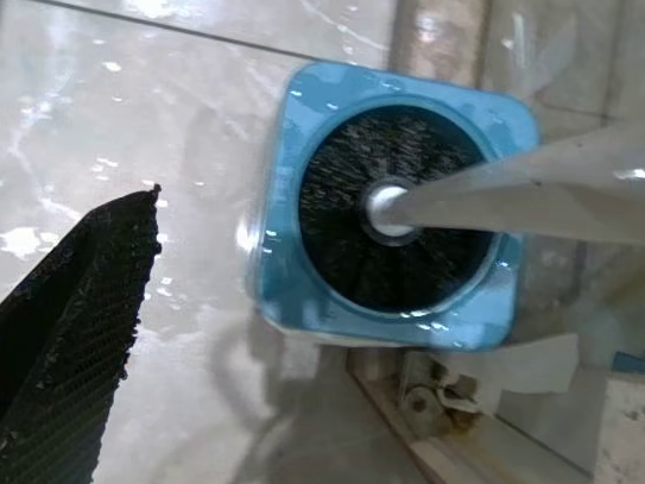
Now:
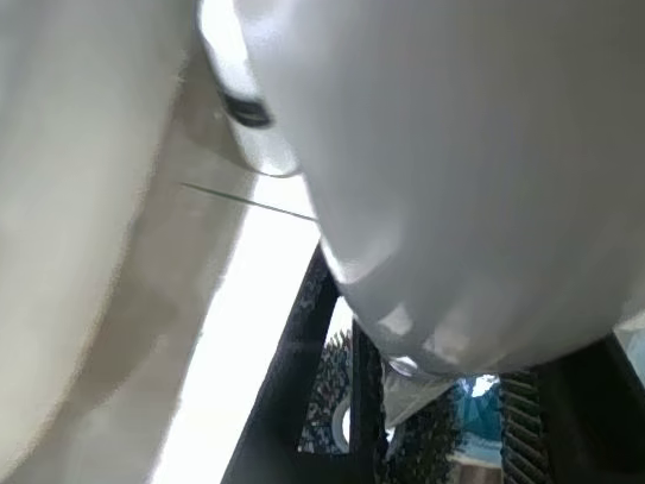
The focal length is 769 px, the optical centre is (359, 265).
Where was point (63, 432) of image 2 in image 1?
out of view
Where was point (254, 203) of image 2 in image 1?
out of view
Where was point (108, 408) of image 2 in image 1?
out of view
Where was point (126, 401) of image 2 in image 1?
out of view
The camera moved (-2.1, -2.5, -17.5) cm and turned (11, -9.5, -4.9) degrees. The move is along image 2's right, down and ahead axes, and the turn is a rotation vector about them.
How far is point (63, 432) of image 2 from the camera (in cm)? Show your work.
Match in image 1: out of view, so can't triangulate
Estimated depth ≈ 61.3 cm
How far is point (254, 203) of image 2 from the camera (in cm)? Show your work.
Match in image 1: out of view, so can't triangulate
Estimated depth ≈ 64.8 cm
